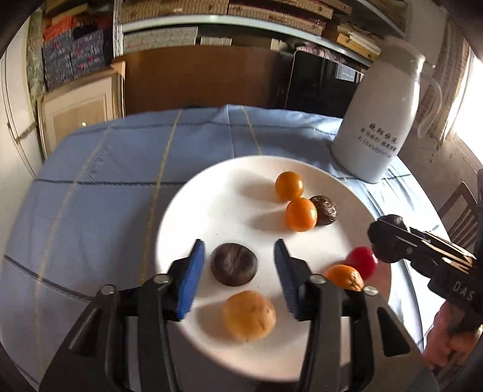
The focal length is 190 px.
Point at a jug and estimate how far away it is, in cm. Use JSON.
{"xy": [378, 120], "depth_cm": 23.1}
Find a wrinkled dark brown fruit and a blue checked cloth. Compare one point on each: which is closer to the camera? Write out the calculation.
Wrinkled dark brown fruit: at (234, 263), depth ≈ 15.2 cm
Blue checked cloth: at (104, 194), depth ≈ 21.2 cm
Depths: 15.2 < 21.2
Answer: wrinkled dark brown fruit
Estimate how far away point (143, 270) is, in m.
0.160
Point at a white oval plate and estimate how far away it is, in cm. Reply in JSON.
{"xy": [228, 203], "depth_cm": 21.8}
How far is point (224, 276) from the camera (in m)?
0.150
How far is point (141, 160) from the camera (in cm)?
26.5
